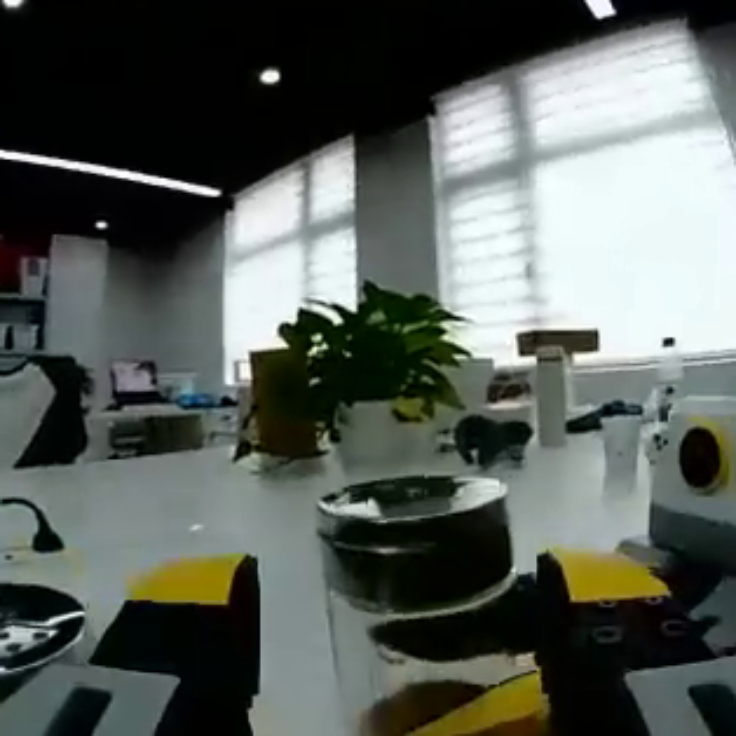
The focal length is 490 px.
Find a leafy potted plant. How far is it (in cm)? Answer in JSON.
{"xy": [378, 357], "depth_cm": 95.6}
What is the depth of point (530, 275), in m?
2.521
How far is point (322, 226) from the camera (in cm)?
357.6
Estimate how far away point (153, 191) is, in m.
4.620
